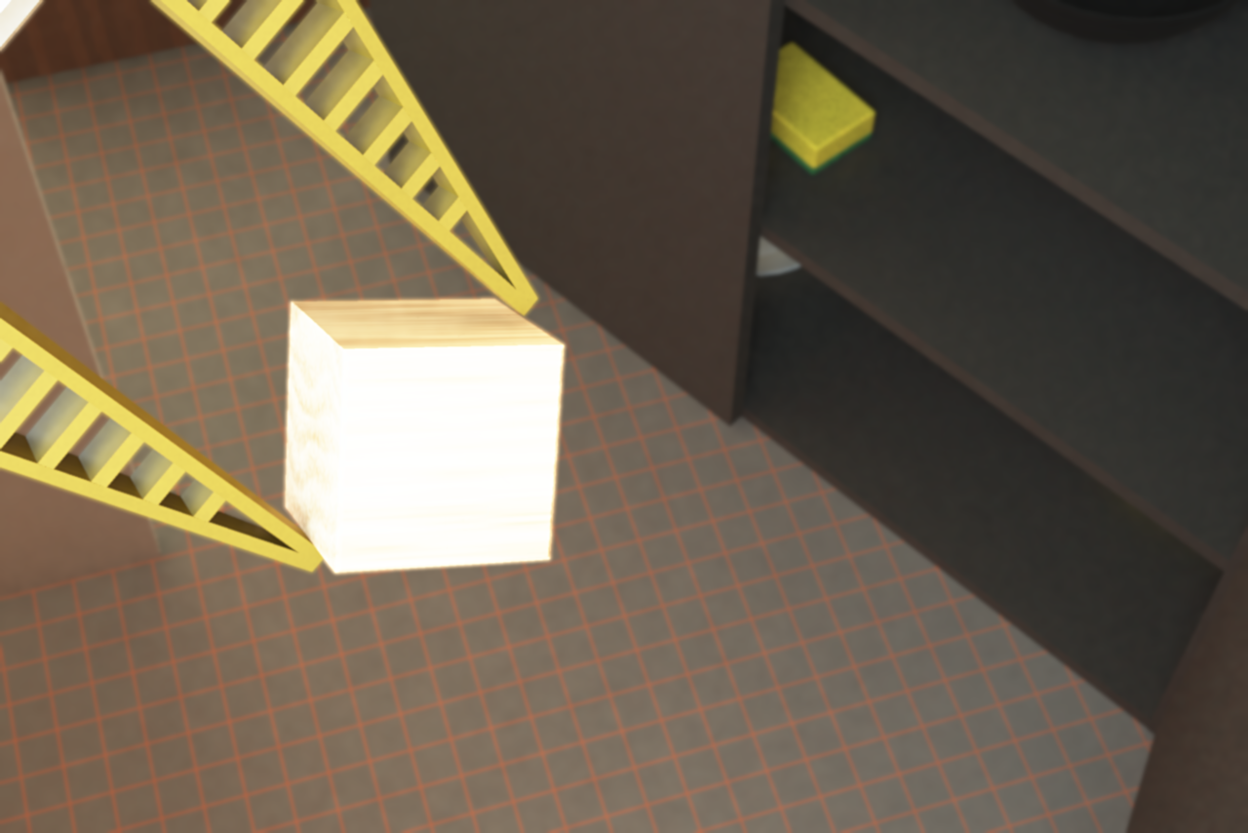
### Next, the distance between the point at [37, 359] and the block near [421, 432]. Give it in millimetres. Number only.
58

### Distance of the block near [421, 432] from camera < 200 millimetres? Answer yes or no.
no

### please estimate depth for the point at [492, 369]
Give it in millimetres. Number only.
324

### I'd like the distance from the camera to the point at [919, 171]. Give it in millimetres. Number only.
1445

### please estimate depth for the point at [162, 518]
Give it in millimetres. Number only.
323

### Are the camera and the point at [542, 337] separated by more than 600 millimetres? Answer yes or no.
no

